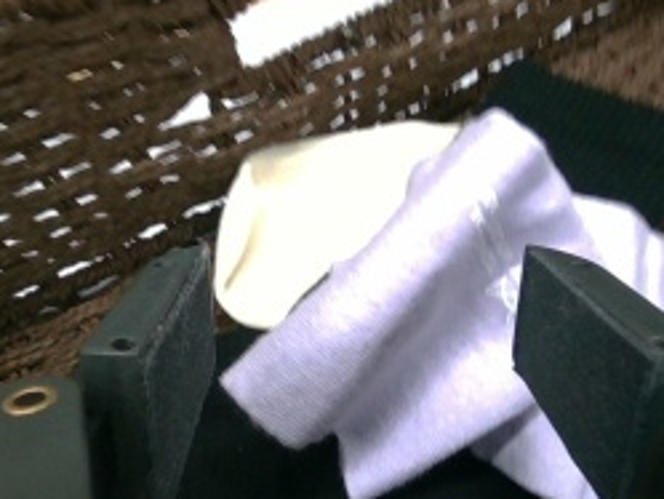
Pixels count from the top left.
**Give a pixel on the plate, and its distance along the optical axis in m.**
Not in view.

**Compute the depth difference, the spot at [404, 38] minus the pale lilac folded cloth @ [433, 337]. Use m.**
0.07 meters.

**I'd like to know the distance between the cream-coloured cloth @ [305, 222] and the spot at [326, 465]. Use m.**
0.08 meters.

